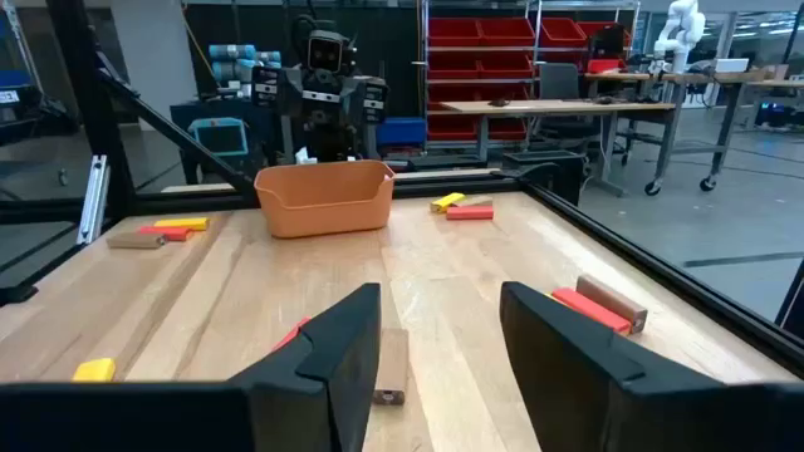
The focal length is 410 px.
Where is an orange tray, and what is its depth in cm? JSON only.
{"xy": [314, 186], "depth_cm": 68.6}
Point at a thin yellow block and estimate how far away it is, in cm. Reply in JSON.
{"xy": [96, 371], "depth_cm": 31.7}
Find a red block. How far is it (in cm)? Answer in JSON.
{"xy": [475, 212], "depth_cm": 64.8}
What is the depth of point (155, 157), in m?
4.305
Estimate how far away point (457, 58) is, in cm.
369.5
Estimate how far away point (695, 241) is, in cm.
250.4
